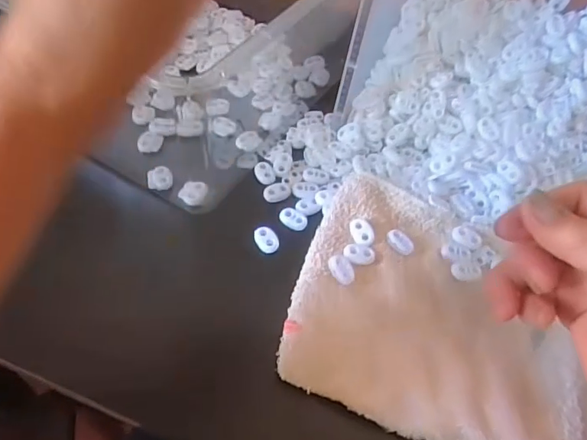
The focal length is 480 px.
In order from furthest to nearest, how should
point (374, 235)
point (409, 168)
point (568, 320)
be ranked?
1. point (409, 168)
2. point (374, 235)
3. point (568, 320)

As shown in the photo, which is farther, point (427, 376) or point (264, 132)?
point (264, 132)

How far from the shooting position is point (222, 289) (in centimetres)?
39.5

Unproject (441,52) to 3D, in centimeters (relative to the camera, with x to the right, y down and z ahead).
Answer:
(13.0, -14.7, 41.9)

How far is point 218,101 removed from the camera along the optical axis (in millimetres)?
440

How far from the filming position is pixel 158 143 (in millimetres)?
419

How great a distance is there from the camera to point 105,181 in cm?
38.8

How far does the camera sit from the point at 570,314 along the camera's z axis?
26.1 cm

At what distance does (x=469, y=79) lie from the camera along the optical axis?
0.42 metres

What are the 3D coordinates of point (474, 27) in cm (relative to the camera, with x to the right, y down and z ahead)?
(16.0, -17.0, 42.3)

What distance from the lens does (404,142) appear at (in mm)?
413

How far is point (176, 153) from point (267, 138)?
0.08m

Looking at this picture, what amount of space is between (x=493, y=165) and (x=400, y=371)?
19.2 centimetres

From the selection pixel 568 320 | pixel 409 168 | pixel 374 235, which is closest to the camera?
pixel 568 320

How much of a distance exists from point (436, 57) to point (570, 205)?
0.745ft

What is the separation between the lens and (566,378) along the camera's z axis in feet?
0.96

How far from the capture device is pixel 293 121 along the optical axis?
0.44m

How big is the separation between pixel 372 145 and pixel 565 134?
161 millimetres

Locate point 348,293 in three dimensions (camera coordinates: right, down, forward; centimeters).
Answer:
(3.7, 5.0, 32.3)

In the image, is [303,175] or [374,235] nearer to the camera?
[374,235]

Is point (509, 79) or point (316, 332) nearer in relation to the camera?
point (316, 332)

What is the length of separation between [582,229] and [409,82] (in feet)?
0.77

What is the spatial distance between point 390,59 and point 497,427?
310mm
